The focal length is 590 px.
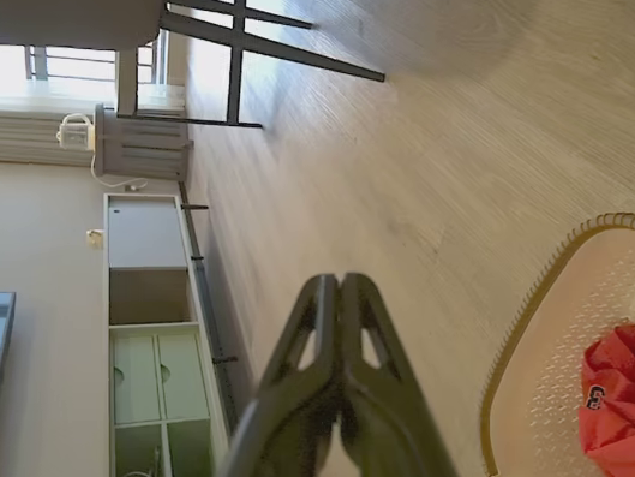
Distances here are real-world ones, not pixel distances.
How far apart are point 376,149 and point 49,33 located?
0.603 metres

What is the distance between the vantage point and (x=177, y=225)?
2.707m

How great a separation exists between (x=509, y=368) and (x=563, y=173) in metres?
0.264

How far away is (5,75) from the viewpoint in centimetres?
336.7

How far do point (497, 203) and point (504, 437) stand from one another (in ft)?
1.107

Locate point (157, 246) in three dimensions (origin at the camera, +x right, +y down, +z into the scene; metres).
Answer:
(-0.677, 0.029, 2.556)

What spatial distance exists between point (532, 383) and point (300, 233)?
1.119 m

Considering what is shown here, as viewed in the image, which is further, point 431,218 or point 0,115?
point 0,115

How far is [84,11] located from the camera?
89.5 cm

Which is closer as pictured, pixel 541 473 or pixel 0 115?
pixel 541 473

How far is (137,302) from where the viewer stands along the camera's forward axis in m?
2.484

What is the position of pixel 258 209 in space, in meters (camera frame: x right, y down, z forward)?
(-0.201, -0.105, 2.055)

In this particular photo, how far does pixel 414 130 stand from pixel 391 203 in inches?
6.05

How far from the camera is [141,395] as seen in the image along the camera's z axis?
6.534 ft

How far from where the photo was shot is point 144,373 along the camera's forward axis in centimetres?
206.7

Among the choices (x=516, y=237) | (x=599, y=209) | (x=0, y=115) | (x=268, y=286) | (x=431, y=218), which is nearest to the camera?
(x=599, y=209)

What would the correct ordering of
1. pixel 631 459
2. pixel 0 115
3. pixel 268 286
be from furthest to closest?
pixel 0 115 > pixel 268 286 > pixel 631 459

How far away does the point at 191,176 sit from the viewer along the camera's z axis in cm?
333.8

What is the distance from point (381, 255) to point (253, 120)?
1.131 meters

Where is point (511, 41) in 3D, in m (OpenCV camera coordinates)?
(0.254, -0.257, 0.744)

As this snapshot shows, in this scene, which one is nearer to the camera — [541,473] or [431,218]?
[541,473]

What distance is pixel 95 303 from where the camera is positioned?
8.805 ft

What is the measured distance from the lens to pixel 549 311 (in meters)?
0.477
